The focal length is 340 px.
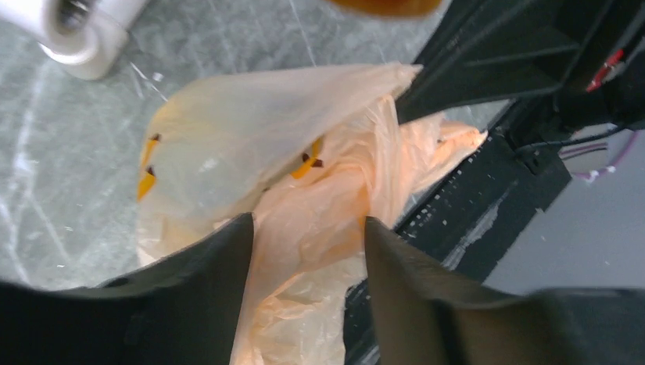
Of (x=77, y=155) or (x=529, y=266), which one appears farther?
(x=529, y=266)

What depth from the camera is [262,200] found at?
16.2 centimetres

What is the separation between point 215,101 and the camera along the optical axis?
0.202 metres

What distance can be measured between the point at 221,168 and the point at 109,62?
169 mm

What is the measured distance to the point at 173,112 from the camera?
8.88 inches

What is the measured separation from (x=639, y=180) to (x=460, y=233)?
0.315m

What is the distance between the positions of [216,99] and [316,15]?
182 millimetres

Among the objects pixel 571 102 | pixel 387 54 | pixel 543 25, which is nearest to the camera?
pixel 543 25

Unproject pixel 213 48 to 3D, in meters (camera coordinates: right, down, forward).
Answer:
(-0.097, -0.120, 0.301)

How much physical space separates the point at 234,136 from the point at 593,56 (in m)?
0.168

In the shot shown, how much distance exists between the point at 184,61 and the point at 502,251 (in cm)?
39.3

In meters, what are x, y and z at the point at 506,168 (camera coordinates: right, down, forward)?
(0.217, -0.017, 0.398)

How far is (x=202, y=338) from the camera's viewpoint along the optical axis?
86mm

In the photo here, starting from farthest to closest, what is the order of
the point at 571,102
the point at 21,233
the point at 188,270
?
1. the point at 571,102
2. the point at 21,233
3. the point at 188,270

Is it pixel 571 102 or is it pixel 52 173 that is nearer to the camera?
pixel 52 173

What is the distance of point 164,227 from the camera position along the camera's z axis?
0.190m

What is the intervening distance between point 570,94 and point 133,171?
47.2 centimetres

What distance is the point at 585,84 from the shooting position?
15.1 centimetres

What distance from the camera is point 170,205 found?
0.621 feet

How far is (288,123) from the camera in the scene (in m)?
0.160

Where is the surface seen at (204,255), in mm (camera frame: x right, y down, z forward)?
(-33, 21, 95)

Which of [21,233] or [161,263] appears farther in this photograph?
[21,233]

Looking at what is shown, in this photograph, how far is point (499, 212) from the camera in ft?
1.288
